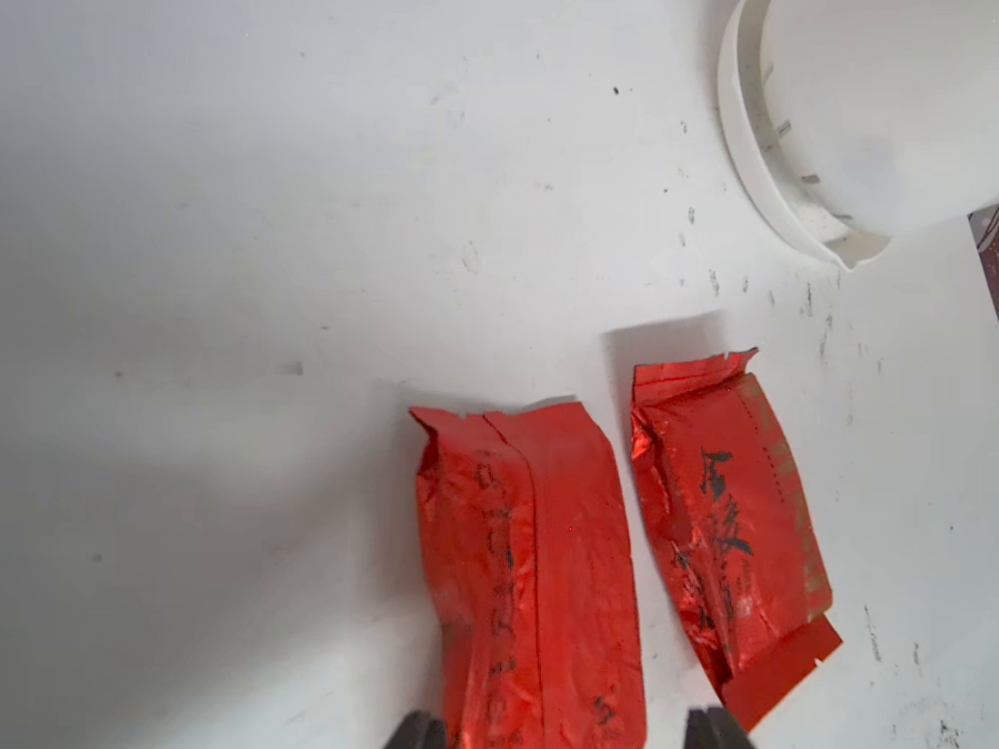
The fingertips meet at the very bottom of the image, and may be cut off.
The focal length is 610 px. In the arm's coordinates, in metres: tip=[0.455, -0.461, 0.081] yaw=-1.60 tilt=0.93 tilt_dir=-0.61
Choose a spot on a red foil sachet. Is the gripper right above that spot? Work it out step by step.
Red foil sachet: at (717, 475)
Spot straight below the gripper: (470, 696)
Offset right in the picture ≈ 0.078 m
Offset up in the picture ≈ 0.047 m
Picture right, in the arm's axes = (cos(yaw), sin(yaw)) = (cos(-1.60), sin(-1.60)) = (-0.029, -1.000)
Picture up, in the arm's axes = (-sin(yaw), cos(yaw)) = (1.000, -0.029)
Move = offset right * picture right + offset up * picture up = 0.078 * (-0.029, -1.000) + 0.047 * (1.000, -0.029) = (0.045, -0.079) m
Target = tip + move = (0.455, -0.461) + (0.045, -0.079) = (0.500, -0.540) m
Length of the move = sqrt(0.045^2 + (-0.079)^2) = 0.091 m
Lined up (within 0.02 m)? 0.091 >= 0.02, so no
